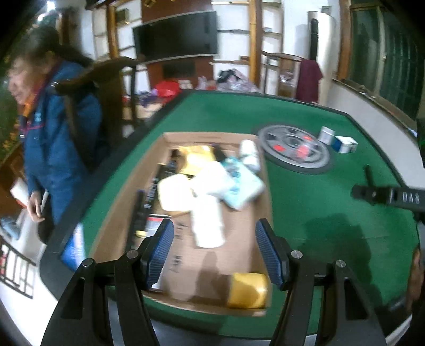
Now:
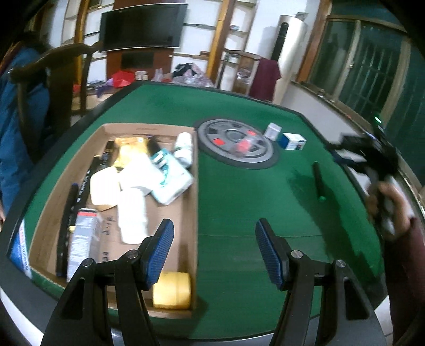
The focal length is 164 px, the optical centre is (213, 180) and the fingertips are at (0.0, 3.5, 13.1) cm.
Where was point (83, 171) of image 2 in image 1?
[146, 178]
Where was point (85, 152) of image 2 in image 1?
[149, 160]
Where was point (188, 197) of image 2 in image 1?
[257, 203]
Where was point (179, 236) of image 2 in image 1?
[251, 240]
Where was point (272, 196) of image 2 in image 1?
[333, 200]
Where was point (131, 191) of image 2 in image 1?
[206, 197]
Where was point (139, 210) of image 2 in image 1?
[214, 215]
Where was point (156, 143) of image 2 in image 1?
[220, 151]
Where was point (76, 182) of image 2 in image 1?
[140, 189]
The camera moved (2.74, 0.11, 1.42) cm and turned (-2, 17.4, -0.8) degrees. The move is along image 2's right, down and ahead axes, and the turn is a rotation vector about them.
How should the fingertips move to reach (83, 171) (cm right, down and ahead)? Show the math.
Match in image 1: (146, 178)
Lens distortion: too large to triangulate
Depth ≈ 21.4 cm
Right of the camera ≈ -22.1 cm
Down from the camera ≈ -1.7 cm
Offset = (right, down, depth) - fingertips = (-22.1, -1.7, 21.4) - (0.0, 3.5, 13.1) = (-22.1, -5.2, 8.3) cm
Would closing now pinch that exact spot? no
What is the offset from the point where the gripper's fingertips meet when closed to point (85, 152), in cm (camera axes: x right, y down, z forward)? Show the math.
Match in image 1: (149, 160)
Lens distortion: too large to triangulate
Depth ≈ 22.2 cm
Right of the camera ≈ -22.6 cm
Down from the camera ≈ -5.0 cm
Offset = (right, down, depth) - fingertips = (-22.6, -5.0, 22.2) - (0.0, 3.5, 13.1) = (-22.6, -8.5, 9.1) cm
Would closing now pinch that exact spot? no
